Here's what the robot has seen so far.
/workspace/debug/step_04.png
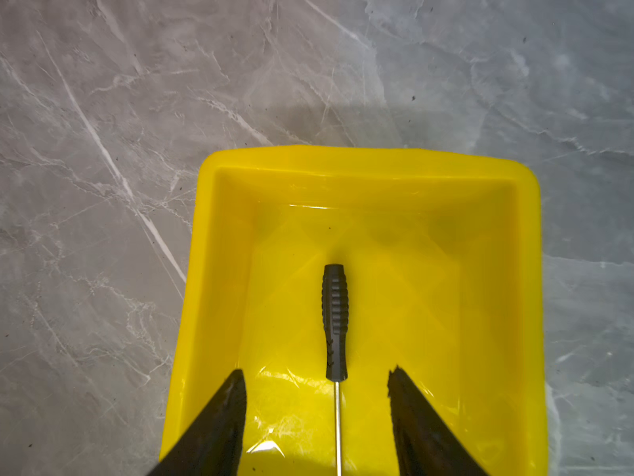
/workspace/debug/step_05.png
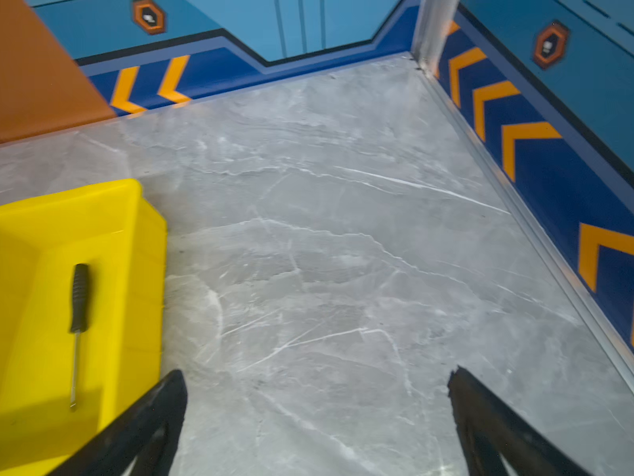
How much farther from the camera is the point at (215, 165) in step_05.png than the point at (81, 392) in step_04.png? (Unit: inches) 6.5 inches
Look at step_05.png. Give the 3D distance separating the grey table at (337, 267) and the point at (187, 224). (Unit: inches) 8.1 inches
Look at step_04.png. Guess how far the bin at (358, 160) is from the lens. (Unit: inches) 5.7 inches
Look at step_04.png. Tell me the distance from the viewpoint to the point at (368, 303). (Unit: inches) 7.9 inches
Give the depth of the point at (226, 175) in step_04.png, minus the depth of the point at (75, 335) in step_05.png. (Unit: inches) -5.2 inches
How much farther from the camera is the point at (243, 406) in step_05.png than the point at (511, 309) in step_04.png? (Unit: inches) 5.0 inches
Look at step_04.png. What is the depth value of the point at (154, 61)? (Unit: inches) 10.4 inches
